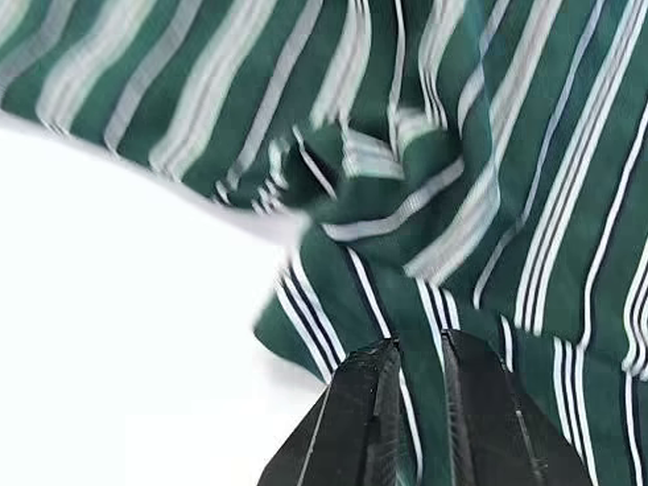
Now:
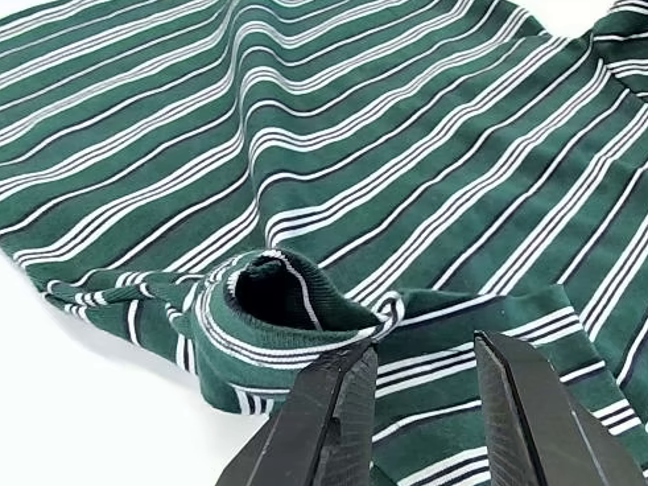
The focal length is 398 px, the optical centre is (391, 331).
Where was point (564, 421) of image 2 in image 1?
on the gripper
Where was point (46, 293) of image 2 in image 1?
moved
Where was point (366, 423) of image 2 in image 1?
on the gripper
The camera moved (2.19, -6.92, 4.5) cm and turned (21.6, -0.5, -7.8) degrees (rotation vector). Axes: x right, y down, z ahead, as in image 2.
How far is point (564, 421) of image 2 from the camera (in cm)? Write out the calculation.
Match in image 1: it moves with the camera, so can't triangulate
Depth ≈ 6.3 cm
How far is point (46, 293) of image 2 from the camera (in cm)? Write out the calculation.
Match in image 1: it moved, so can't triangulate
Depth ≈ 17.3 cm
